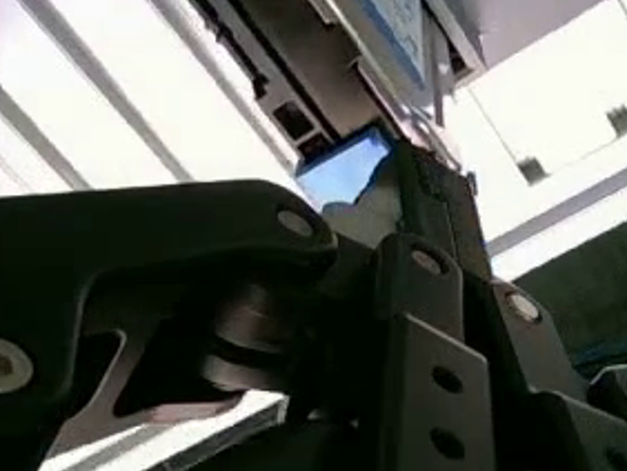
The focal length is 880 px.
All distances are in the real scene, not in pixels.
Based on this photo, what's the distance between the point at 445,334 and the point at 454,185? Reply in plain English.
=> The distance is about 57 millimeters.
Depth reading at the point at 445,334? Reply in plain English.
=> Its depth is about 109 millimeters.
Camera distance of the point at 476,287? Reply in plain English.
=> Close to 130 millimeters.
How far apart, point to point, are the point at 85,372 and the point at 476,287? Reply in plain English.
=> Close to 59 millimeters.
